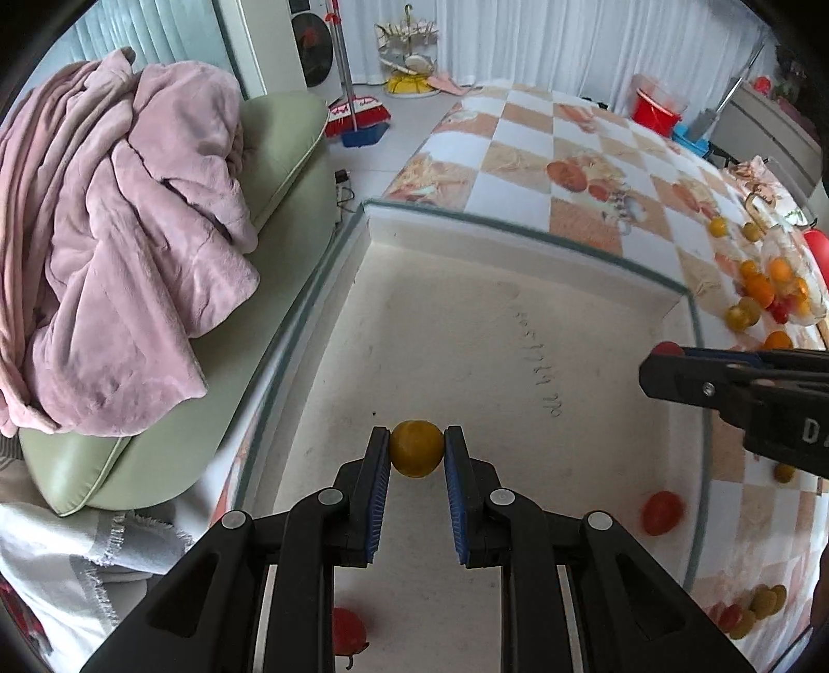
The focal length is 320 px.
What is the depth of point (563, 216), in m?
0.217
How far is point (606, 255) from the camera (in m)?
0.153
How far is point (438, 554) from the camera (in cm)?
12.2
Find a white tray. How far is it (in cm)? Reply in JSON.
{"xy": [518, 248], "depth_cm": 16.6}
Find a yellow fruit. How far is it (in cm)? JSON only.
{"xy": [416, 448], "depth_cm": 11.2}
